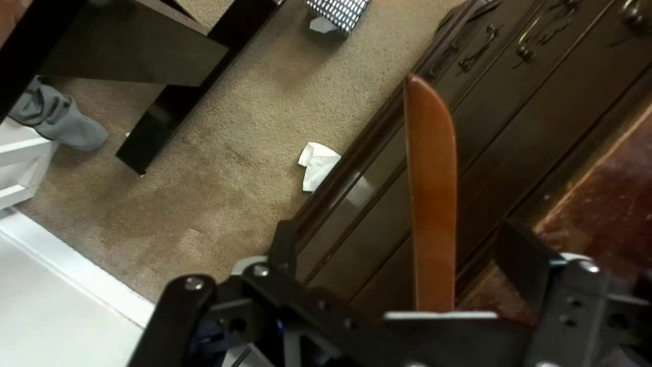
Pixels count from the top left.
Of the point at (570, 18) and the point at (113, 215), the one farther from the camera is the point at (113, 215).
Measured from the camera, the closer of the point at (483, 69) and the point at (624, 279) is the point at (624, 279).
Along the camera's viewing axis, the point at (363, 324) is 9cm out.
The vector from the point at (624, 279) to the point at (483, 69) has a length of 35cm.
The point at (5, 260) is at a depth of 94cm.
